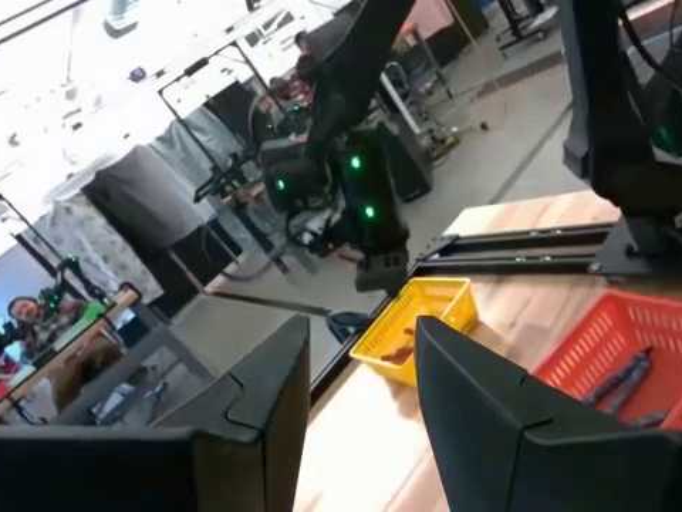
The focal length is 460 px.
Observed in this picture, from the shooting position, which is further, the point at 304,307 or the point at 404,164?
the point at 404,164

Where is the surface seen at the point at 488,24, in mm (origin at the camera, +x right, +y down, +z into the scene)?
(1811, -2852, 5732)

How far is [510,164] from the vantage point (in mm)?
3126

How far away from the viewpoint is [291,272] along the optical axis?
407.9cm

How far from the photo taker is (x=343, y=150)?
46.8cm

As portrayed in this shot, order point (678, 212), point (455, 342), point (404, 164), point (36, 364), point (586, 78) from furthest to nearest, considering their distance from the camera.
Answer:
point (404, 164) → point (36, 364) → point (678, 212) → point (586, 78) → point (455, 342)

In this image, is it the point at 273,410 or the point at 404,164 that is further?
the point at 404,164

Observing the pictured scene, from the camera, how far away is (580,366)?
0.410m

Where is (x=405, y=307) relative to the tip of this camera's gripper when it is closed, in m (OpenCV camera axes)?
(0.085, 0.054, 0.550)

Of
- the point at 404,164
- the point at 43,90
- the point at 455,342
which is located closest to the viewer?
the point at 455,342

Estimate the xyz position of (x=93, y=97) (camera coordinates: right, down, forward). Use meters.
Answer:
(-2.240, -1.431, 4.061)

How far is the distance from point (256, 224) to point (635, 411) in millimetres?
3735

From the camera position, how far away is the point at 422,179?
364.2 cm

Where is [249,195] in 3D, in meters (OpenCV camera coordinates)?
(-0.722, -0.473, 3.594)

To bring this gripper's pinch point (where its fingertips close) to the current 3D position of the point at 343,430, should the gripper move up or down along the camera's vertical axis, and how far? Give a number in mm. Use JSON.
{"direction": "down", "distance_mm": 202}

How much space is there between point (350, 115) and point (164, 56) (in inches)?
177.79

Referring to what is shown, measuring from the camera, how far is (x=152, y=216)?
424.6cm

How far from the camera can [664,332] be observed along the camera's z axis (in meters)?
0.395

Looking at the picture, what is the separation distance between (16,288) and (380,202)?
3843mm

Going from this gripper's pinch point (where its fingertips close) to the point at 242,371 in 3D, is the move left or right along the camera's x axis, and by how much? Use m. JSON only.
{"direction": "left", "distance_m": 0.022}

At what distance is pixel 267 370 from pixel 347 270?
3293 millimetres

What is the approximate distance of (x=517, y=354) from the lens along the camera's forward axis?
20.26 inches

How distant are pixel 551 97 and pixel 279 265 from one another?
2.710 metres

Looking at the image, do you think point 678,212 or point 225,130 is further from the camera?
point 225,130

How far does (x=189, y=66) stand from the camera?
4.270 metres

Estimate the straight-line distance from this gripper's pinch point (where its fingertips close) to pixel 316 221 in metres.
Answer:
0.407

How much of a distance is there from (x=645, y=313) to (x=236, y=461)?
453 mm
